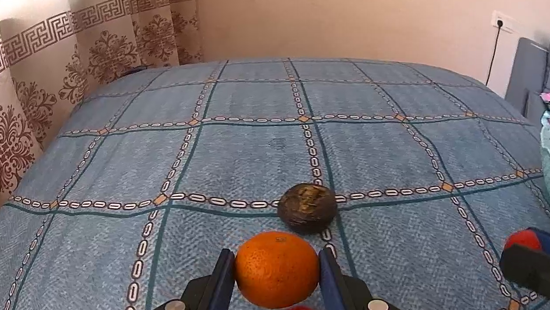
the depth move for the orange at x=278, y=272 to reach the dark wrinkled fruit at x=307, y=208, relative to the camera, is farther
The way the dark wrinkled fruit at x=307, y=208 must go, vertically in the frame, to land at the orange at x=278, y=272 is down.
